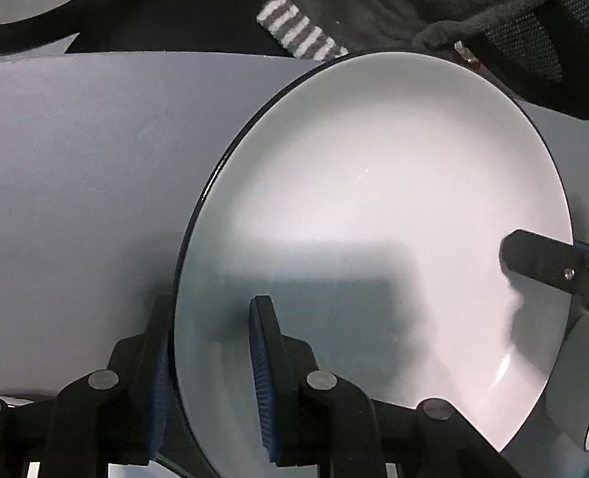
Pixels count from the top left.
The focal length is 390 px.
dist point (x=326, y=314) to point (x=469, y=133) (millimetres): 89
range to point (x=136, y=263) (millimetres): 129
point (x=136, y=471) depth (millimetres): 118
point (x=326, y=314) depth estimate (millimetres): 143
